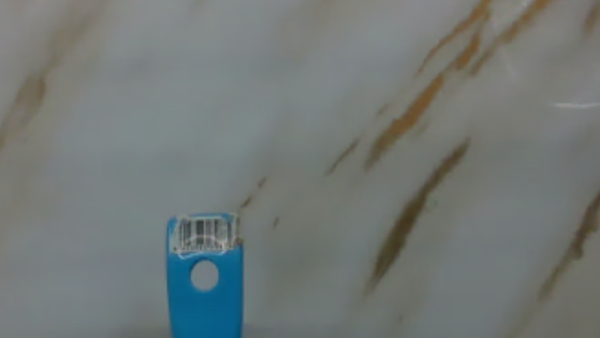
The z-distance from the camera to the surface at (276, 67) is 34.0 centimeters.
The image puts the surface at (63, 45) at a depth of 33.1 centimeters.
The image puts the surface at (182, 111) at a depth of 33.1 centimeters.
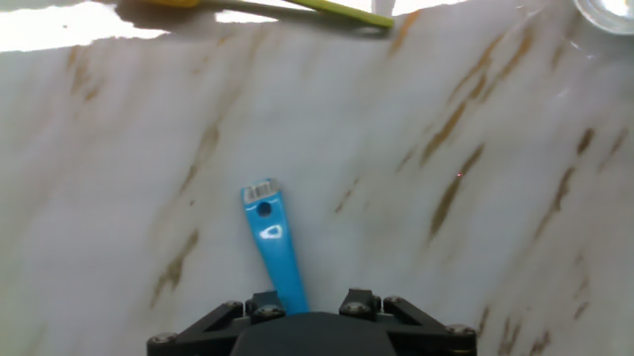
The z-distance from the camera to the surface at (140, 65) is 30.0 centimeters.
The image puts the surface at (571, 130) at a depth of 29.1 centimeters.
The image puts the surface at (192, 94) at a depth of 29.8 centimeters.
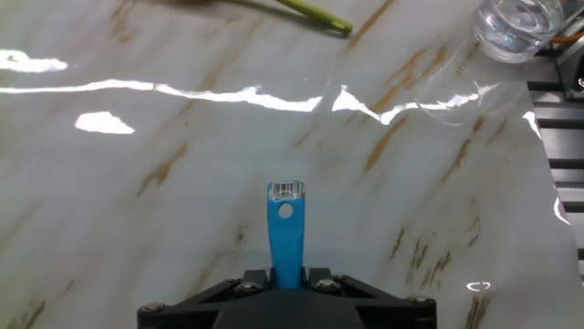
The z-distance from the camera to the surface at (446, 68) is 38.5 centimeters.
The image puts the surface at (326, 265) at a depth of 30.9 centimeters.
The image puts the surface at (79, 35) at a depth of 35.6 centimeters.
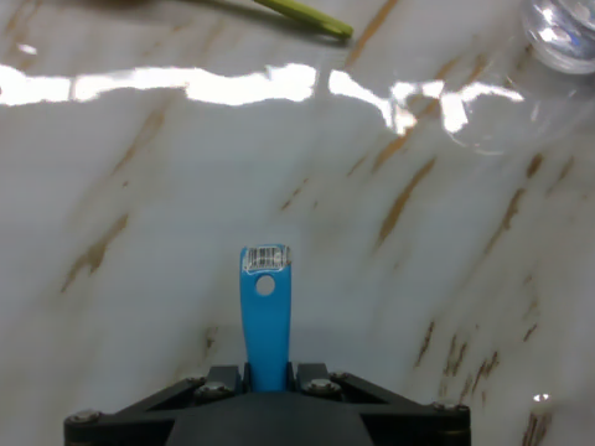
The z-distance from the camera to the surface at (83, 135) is 32.4 centimeters.
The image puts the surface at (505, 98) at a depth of 37.3 centimeters.
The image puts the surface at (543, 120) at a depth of 37.3 centimeters.
